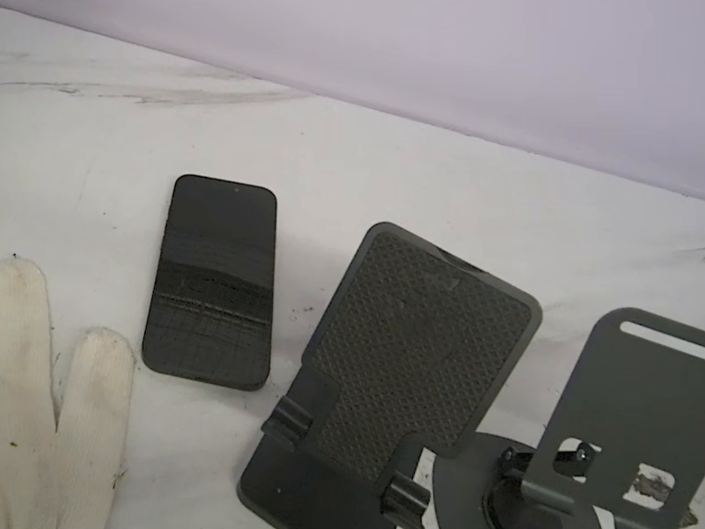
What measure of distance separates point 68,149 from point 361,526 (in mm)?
295

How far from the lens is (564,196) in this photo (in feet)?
1.76

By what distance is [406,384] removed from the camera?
263mm

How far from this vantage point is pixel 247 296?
36.0 centimetres

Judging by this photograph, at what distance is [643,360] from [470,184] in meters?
0.25

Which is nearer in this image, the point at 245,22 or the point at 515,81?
the point at 245,22

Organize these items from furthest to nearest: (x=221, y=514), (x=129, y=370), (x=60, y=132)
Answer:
(x=60, y=132)
(x=129, y=370)
(x=221, y=514)

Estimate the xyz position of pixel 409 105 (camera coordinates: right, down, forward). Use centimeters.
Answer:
(4.4, -13.6, 57.8)

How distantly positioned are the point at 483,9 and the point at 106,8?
0.33 meters

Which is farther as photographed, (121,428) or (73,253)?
(73,253)

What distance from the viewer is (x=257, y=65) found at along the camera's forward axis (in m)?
0.55

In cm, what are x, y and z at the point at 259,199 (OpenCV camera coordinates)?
(-6.7, -4.3, 41.8)

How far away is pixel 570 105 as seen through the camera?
0.58 m

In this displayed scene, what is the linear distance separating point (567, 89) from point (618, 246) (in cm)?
13.5

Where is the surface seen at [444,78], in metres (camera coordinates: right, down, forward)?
(0.071, -0.152, 0.561)

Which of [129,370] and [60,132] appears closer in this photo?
[129,370]

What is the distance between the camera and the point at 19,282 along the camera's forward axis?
0.996 ft

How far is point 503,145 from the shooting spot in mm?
602

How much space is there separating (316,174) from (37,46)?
263 mm

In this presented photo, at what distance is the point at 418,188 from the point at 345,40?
0.488 ft

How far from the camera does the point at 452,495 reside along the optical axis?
13.09 inches

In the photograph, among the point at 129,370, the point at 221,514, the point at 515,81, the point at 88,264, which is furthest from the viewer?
the point at 515,81

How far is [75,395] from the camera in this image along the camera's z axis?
275 millimetres
